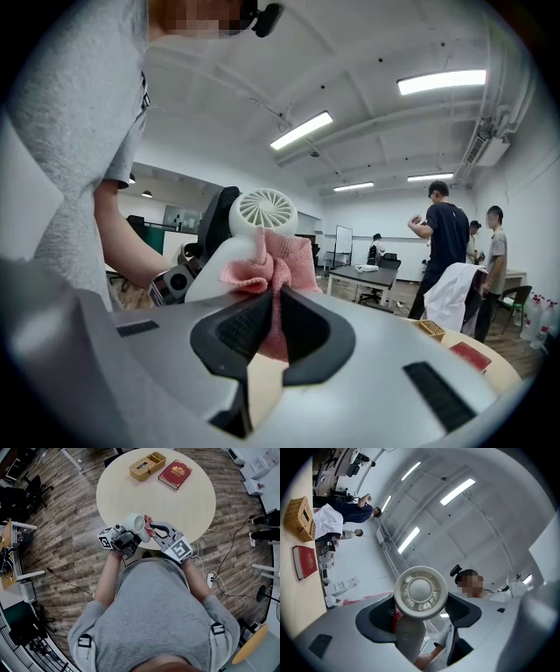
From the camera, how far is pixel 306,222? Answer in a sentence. Pixel 306,222 is at a depth of 5.50 m.
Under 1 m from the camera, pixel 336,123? no
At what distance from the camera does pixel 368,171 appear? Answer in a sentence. The scene depth at pixel 368,171 is 3.43 m.
